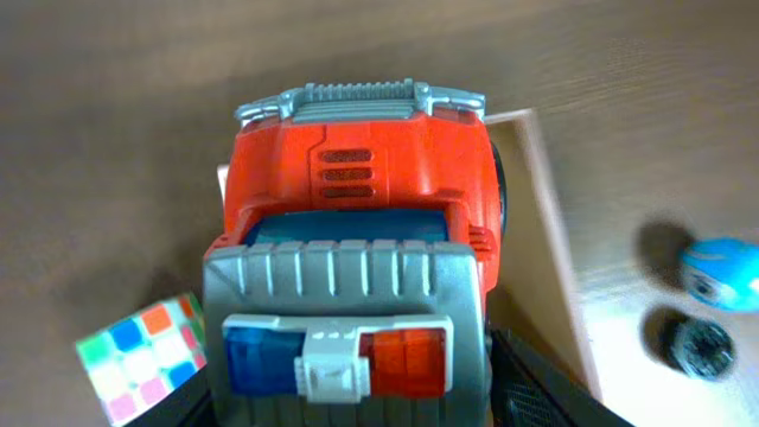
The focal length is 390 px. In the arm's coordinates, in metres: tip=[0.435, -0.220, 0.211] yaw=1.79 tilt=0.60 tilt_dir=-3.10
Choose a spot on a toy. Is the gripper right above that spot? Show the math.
Toy: at (720, 260)
Where the gripper would land: (377, 351)
Error right in the image ≈ 0.303 m
Error up in the image ≈ 0.029 m
Image right, in the arm's axes = (cos(yaw), sin(yaw)) = (cos(1.79), sin(1.79)) = (-0.217, 0.976)
Image up, in the arm's axes = (-sin(yaw), cos(yaw)) = (-0.976, -0.217)
Move = error right × image right + error up × image up = 0.303 × (-0.217, 0.976) + 0.029 × (-0.976, -0.217) = (-0.094, 0.289) m
Target = tip + move = (0.435, -0.220) + (-0.094, 0.289) = (0.341, 0.069) m
Length of the move = √((-0.094)² + 0.289²) = 0.304 m
Lined up (within 0.02 m)? 0.304 ≥ 0.02, so no
